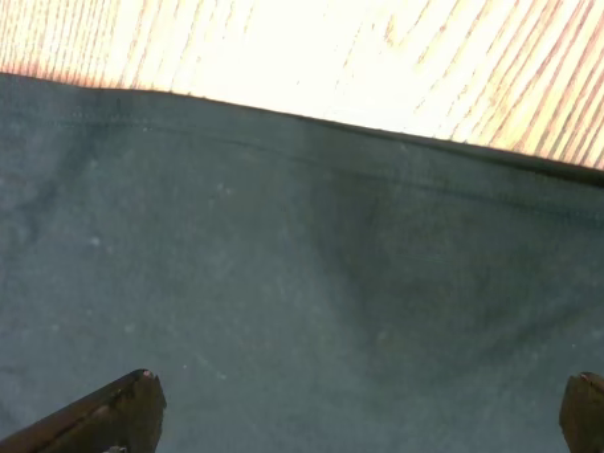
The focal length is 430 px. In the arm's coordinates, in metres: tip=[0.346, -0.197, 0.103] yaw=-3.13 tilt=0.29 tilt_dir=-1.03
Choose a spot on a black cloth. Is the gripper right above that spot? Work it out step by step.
Black cloth: pixel (363, 284)
Going straight down, the gripper lands at: (398, 270)
Gap right in the image ~ -0.017 m
Gap up in the image ~ -0.007 m
Image right, in the arm's axes = (cos(yaw), sin(yaw)) = (cos(-3.13), sin(-3.13)) = (-1.000, -0.012)
Image up, in the arm's axes = (-sin(yaw), cos(yaw)) = (0.012, -1.000)
Move = gap right * image right + gap up * image up = -0.017 * (-1.000, -0.012) + (-0.007) * (0.012, -1.000) = (0.017, 0.007) m
Goal = tip + move = (0.346, -0.197) + (0.017, 0.007) = (0.363, -0.190) m
Length of the move = sqrt(0.017**2 + 0.007**2) = 0.018 m
Lined up (within 0.02 m)? 0.018 < 0.02, so yes
